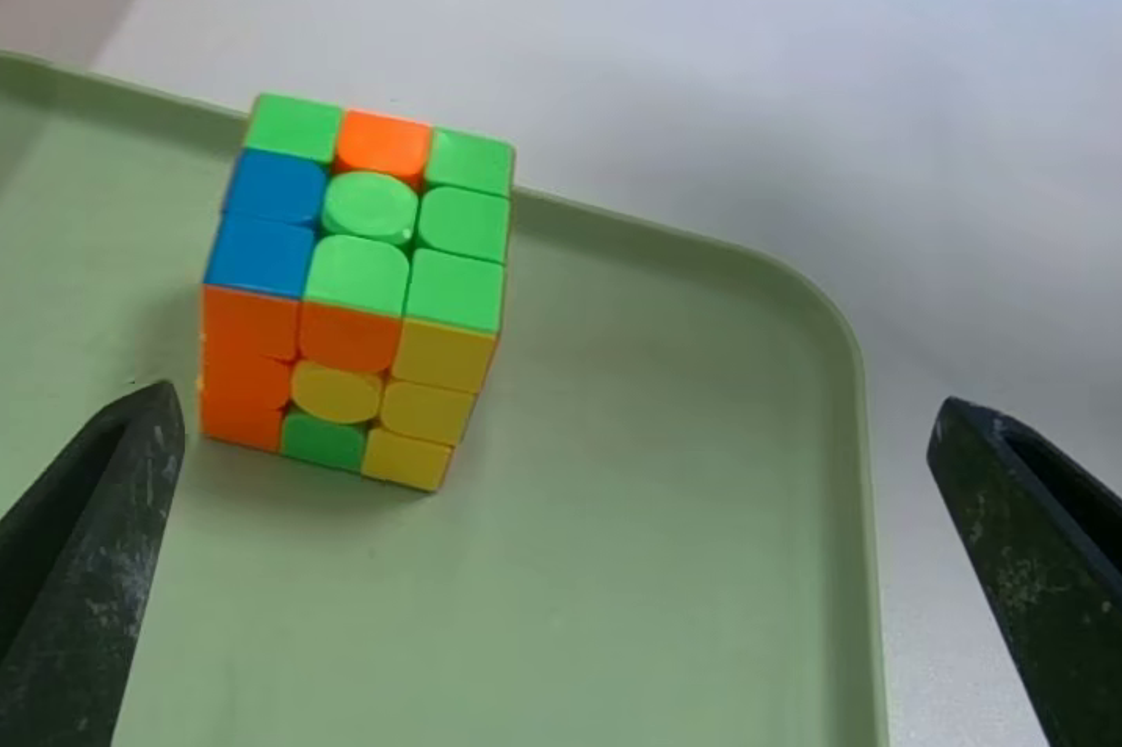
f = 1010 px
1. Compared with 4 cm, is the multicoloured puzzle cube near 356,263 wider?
Yep
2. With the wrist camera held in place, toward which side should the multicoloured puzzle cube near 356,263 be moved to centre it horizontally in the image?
Right
